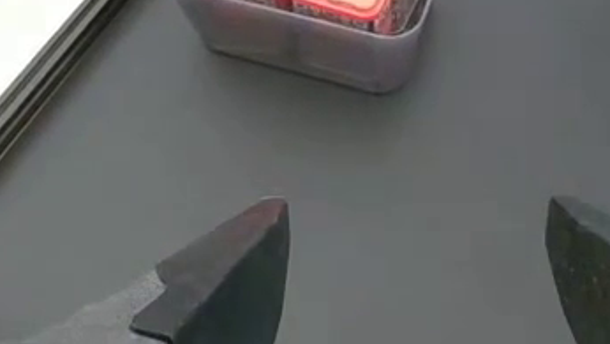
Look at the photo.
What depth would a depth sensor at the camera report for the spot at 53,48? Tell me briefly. Approximately 470 mm.
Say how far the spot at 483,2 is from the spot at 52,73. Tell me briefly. Estimated: 360 mm.
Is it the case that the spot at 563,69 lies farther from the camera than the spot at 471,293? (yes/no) yes
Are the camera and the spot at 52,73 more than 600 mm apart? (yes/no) no
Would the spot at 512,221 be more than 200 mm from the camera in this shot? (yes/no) yes
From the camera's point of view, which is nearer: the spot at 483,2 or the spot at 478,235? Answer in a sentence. It looks like the spot at 478,235 is nearer.
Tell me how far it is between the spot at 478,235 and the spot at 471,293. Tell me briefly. About 41 mm apart.
